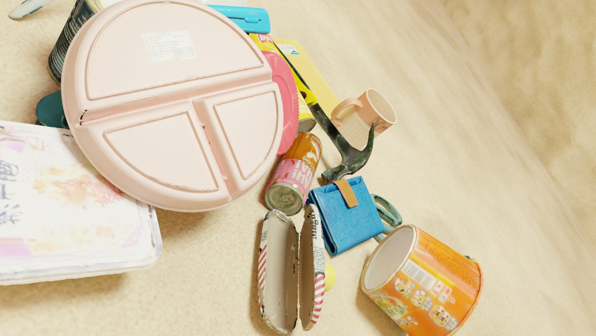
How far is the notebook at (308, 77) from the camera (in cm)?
87.6
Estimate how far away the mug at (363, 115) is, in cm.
81.9
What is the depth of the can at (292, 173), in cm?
63.4
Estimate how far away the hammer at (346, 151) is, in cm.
76.0
